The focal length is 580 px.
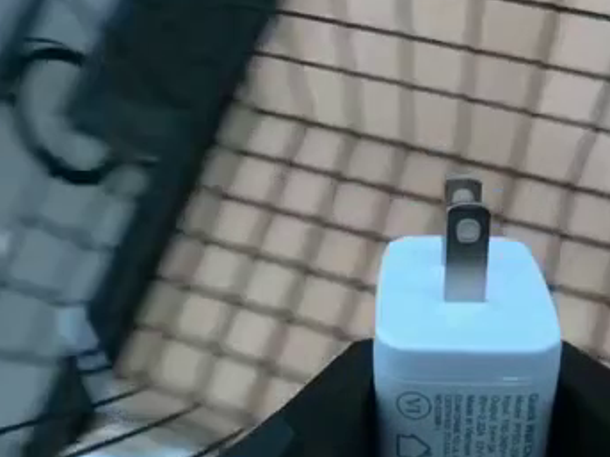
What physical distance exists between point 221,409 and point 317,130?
0.152 metres

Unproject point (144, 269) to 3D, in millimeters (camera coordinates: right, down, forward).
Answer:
(-81, 22, 313)

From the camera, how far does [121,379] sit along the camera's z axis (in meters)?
0.303

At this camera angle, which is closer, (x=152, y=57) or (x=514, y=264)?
(x=514, y=264)

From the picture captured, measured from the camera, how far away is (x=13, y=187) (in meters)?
0.360

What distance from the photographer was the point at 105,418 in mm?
286

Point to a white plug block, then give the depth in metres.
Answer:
(465, 372), 0.075 metres

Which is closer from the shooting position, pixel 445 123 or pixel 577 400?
pixel 577 400

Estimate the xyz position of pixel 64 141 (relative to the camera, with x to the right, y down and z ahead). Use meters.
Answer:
(-0.137, -0.050, 0.361)

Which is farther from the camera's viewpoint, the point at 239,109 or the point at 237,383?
the point at 239,109

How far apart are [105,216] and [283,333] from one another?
12.3cm

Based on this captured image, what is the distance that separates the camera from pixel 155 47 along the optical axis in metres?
0.358

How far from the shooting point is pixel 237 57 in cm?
33.4

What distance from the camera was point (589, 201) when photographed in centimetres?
26.2

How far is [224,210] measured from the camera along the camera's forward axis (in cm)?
31.8

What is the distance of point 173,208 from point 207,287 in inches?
1.83

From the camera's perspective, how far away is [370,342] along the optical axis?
10.2cm

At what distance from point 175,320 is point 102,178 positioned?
0.316 ft
